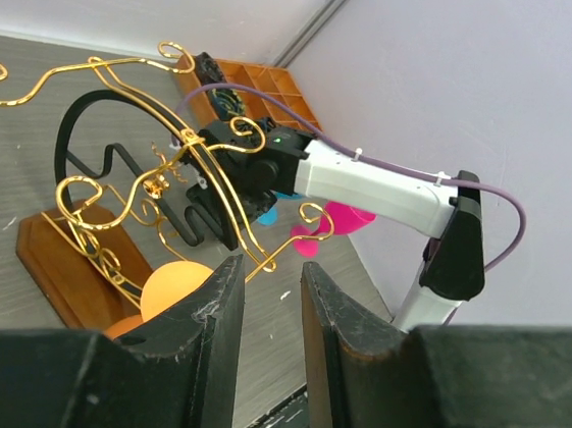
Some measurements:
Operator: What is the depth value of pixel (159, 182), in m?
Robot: It's about 0.391 m away.
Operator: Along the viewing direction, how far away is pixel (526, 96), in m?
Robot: 0.746 m from the camera.
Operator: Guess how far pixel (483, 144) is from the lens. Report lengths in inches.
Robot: The camera is 31.6 in from pixel (483, 144).
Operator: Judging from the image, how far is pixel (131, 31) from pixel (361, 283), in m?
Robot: Around 0.709 m, point to point.
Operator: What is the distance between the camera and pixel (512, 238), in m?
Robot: Pixel (512, 238) sits about 0.794 m away.
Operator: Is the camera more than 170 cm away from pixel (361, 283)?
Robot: no
